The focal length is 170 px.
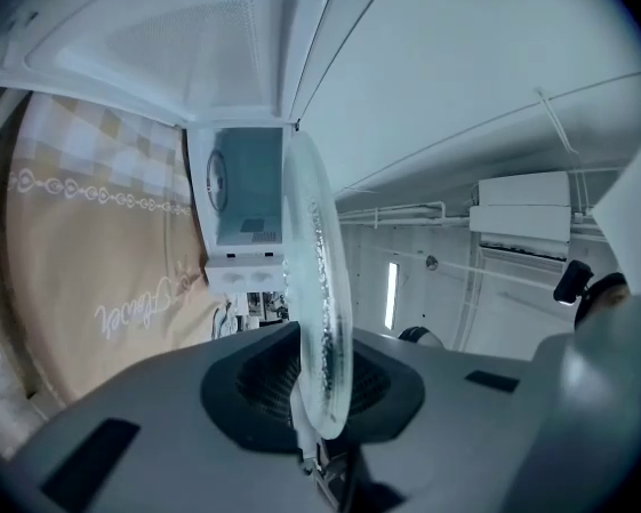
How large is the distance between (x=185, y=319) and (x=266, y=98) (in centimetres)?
42.8

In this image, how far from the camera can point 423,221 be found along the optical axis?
2.047 meters

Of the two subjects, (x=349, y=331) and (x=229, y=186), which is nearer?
(x=349, y=331)

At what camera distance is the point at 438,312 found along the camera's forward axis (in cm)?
259.8

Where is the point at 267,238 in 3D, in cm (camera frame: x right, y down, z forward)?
(-14.3, -4.9, 45.4)

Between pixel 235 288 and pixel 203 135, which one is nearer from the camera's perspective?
pixel 203 135

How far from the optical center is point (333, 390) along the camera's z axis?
0.075 m

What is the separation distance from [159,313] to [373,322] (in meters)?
4.887

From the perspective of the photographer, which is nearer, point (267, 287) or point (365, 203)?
point (267, 287)

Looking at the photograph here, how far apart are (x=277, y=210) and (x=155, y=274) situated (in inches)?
18.75

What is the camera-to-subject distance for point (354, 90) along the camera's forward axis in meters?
0.618

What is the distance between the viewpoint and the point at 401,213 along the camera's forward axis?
7.903 feet

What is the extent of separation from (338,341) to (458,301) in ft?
10.051

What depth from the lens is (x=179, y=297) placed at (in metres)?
0.283

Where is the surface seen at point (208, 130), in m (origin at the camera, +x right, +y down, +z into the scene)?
(-0.249, -0.279, 0.284)

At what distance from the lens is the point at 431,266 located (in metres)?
2.043

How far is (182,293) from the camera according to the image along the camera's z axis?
29.4cm

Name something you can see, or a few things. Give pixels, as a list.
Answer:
- plate (320, 285)
